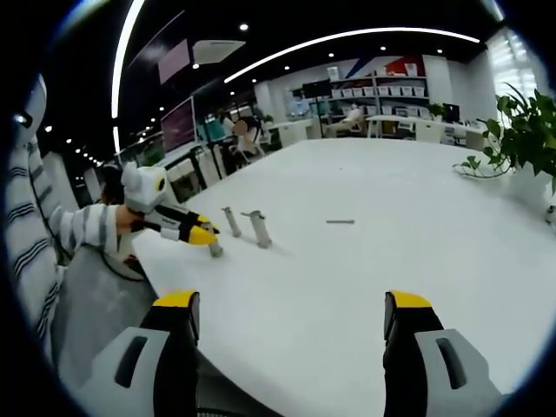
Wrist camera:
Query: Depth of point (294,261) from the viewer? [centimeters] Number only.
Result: 27.2
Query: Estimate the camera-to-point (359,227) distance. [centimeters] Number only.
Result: 30.9
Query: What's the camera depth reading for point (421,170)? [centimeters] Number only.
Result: 46.1
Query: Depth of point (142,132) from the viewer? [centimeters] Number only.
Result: 378.1
